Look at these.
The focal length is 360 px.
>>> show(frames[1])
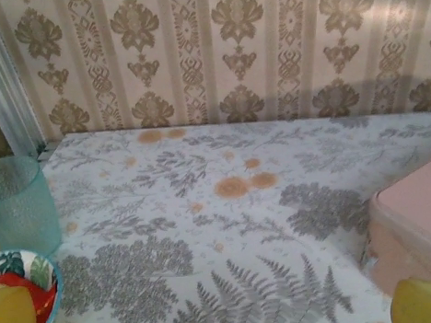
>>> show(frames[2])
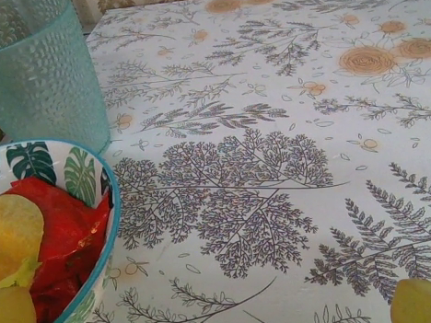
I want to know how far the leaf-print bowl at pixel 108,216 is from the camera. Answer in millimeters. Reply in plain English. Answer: The distance from the camera to the leaf-print bowl at pixel 108,216 is 148 millimetres.
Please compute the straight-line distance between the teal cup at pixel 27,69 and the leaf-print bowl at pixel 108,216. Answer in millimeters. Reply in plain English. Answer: The distance of the teal cup at pixel 27,69 from the leaf-print bowl at pixel 108,216 is about 93 millimetres.
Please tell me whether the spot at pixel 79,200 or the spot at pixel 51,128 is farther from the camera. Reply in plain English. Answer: Comparing the spot at pixel 51,128 and the spot at pixel 79,200, the more distant object is the spot at pixel 51,128.
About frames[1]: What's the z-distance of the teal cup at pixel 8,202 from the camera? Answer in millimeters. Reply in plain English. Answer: Relative to the camera, the teal cup at pixel 8,202 sits at a depth of 309 millimetres.
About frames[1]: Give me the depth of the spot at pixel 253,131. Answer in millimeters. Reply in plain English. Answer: The estimated depth of the spot at pixel 253,131 from the camera is 544 millimetres.
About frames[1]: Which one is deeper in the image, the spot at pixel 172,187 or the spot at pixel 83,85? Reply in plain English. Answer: Out of the spot at pixel 83,85 and the spot at pixel 172,187, the one further from the camera is the spot at pixel 83,85.
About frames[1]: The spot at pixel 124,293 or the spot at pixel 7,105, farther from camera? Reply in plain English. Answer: Of the spot at pixel 124,293 and the spot at pixel 7,105, the one sitting further away is the spot at pixel 7,105.
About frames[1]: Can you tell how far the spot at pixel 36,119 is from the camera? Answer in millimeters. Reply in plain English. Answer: Relative to the camera, the spot at pixel 36,119 sits at a depth of 589 millimetres.
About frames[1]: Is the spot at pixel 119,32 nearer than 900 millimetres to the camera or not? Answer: Yes.
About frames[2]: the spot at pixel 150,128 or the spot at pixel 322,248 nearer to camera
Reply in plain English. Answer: For the spot at pixel 150,128 versus the spot at pixel 322,248, closer to the camera is the spot at pixel 322,248.
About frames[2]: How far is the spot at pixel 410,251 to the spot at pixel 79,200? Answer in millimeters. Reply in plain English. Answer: Going straight from the spot at pixel 410,251 to the spot at pixel 79,200 covers 164 millimetres.
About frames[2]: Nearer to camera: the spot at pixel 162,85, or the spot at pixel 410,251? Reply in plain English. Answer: Between the spot at pixel 162,85 and the spot at pixel 410,251, the lens is nearest to the spot at pixel 410,251.
